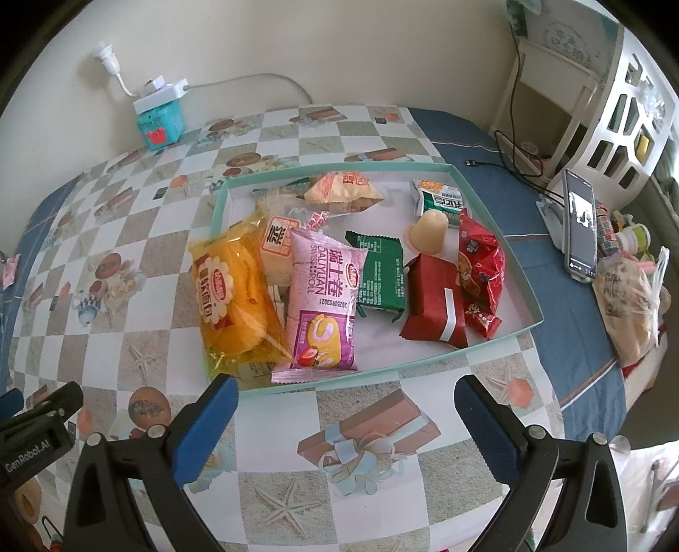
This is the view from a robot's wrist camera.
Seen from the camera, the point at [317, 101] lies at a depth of 42.1 cm.
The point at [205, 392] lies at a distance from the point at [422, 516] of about 17.1 cm.
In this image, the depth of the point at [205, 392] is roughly 8.4 cm.
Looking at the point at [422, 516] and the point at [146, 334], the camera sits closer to the point at [422, 516].
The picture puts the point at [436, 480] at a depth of 14.8 cm.
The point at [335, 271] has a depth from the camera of 17.1 cm.
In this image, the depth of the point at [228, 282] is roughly 13.8 cm.
